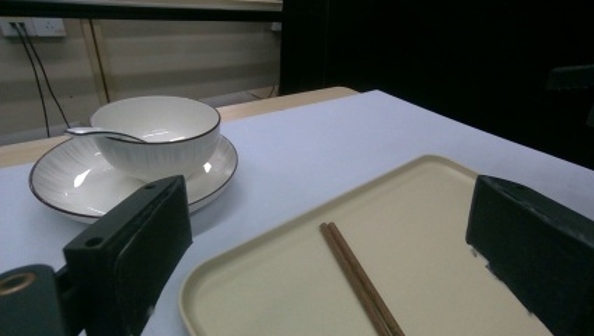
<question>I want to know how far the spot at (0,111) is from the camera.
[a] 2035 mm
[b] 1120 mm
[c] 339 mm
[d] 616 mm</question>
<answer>b</answer>
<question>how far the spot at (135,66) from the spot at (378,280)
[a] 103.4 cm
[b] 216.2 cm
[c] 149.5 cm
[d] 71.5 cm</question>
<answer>c</answer>
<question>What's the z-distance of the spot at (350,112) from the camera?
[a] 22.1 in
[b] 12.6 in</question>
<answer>a</answer>
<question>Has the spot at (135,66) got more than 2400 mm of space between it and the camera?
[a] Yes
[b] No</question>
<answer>b</answer>
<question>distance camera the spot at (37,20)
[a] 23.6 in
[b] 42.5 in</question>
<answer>b</answer>
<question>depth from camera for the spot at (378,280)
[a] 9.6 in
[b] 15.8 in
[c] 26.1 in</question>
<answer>a</answer>
